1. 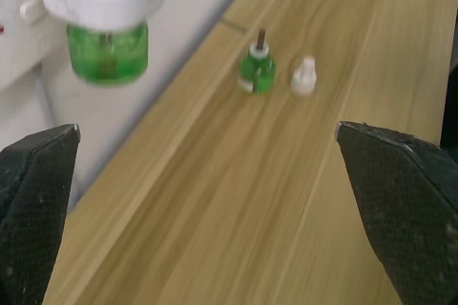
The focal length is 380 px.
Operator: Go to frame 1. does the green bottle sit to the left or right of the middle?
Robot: Left
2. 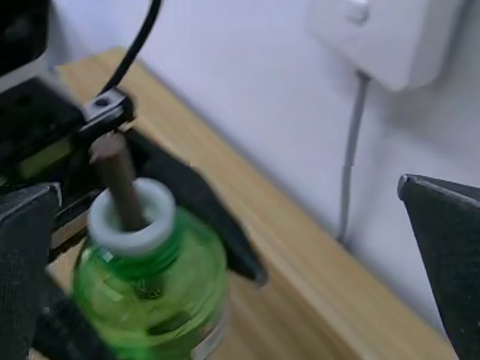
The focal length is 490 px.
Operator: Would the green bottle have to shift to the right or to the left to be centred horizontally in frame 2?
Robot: Right
